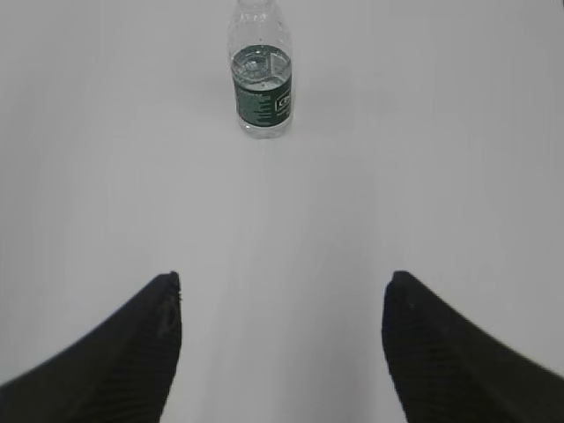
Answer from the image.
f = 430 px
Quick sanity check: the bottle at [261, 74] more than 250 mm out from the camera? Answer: Yes.
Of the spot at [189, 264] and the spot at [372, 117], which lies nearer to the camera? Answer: Pretty sure it's the spot at [189, 264].
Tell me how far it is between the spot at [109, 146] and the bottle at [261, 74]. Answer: About 192 mm, straight-line.
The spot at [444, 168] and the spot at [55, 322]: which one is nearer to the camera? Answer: Looks like the spot at [55, 322].
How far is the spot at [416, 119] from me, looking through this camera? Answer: Approximately 479 mm.
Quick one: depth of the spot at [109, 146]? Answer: 467 mm, roughly.
